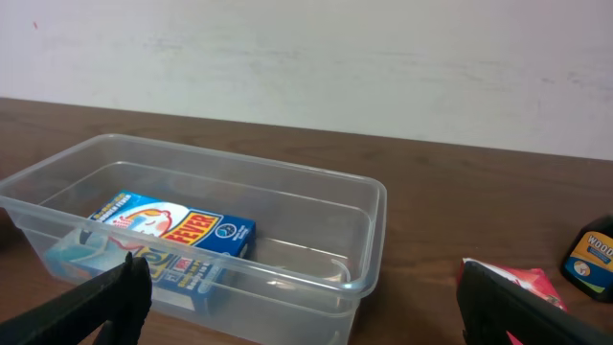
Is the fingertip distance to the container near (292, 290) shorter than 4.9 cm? No
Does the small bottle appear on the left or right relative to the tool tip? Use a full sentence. From the hand's current position, the small bottle is to the right.
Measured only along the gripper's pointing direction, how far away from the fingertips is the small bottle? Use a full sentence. For the fingertips to be even with the small bottle, the arm must advance 16.2 cm.
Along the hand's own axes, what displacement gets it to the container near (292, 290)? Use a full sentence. In the end effector's own frame, reaching the container near (292, 290) takes a move of 0.7 cm to the left, 7.7 cm down and 7.3 cm forward.
